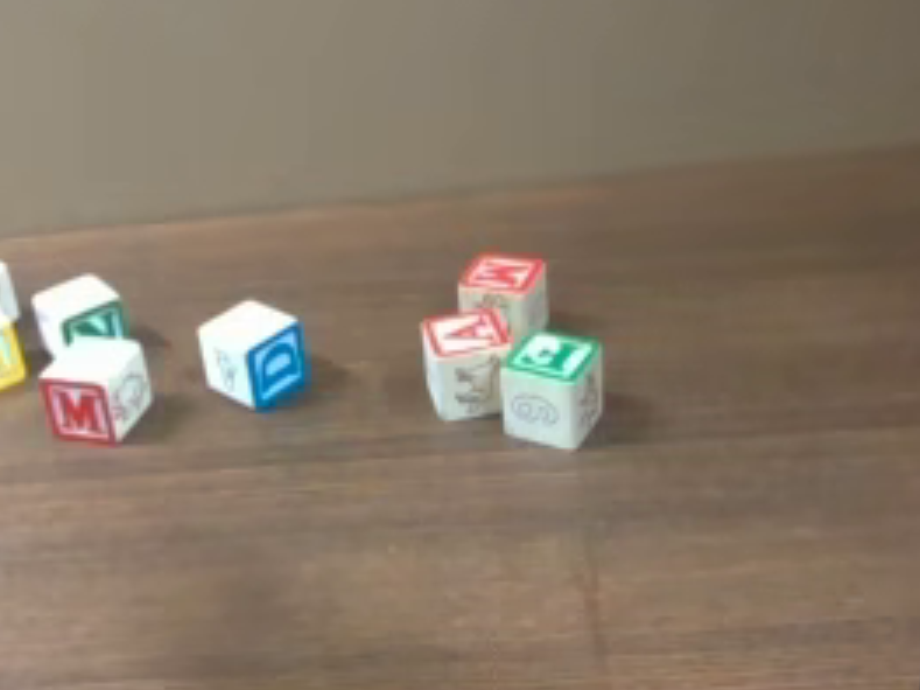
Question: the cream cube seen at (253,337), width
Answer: about 4.2 centimetres

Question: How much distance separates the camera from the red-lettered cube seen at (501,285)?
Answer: about 47.5 centimetres

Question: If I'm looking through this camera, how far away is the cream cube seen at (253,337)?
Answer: about 45.7 centimetres

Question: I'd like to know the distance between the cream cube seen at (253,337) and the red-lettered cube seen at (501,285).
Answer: about 10.5 centimetres

